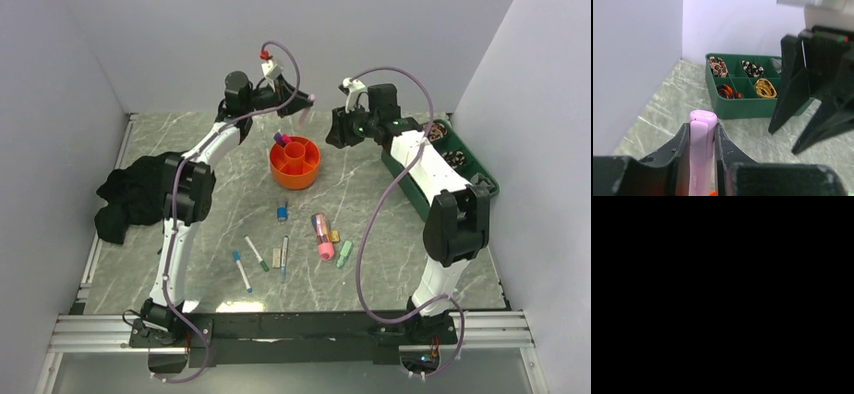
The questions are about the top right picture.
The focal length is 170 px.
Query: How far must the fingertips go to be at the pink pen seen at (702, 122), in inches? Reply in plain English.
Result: The straight-line distance between the gripper tips and the pink pen seen at (702, 122) is 1.0 inches.
